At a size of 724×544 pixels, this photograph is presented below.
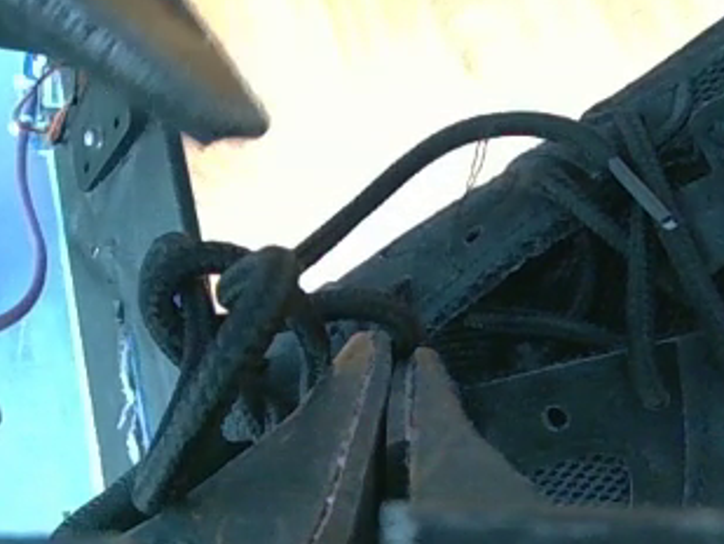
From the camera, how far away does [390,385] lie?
123 millimetres

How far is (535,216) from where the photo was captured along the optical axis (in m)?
0.16

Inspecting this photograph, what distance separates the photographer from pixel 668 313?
0.472ft

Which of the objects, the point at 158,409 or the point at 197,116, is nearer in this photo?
the point at 197,116

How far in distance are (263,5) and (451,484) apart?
33.2 cm

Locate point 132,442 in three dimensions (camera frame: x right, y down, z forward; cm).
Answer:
(-10.3, 7.7, 46.9)

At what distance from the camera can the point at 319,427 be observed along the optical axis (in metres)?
0.11

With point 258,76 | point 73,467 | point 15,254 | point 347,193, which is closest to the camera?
point 347,193

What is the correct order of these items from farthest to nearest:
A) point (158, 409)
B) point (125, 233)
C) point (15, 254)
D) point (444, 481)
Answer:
point (15, 254) > point (125, 233) > point (158, 409) > point (444, 481)

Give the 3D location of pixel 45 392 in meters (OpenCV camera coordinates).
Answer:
(-0.173, 0.066, 0.571)

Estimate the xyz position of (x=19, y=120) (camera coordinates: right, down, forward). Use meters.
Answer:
(-0.201, -0.090, 0.609)

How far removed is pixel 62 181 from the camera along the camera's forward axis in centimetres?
55.7

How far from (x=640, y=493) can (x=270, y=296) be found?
68 mm

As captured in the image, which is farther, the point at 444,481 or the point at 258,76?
the point at 258,76

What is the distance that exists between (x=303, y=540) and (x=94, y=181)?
0.46 metres

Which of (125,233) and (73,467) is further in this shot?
(73,467)

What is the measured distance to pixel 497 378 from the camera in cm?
15.9

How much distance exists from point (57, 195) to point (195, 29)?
0.47 metres

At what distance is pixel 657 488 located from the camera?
0.15 m

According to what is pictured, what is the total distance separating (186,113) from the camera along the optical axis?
109 millimetres

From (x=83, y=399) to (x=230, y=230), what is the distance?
0.16m

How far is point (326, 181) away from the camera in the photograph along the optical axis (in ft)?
1.16
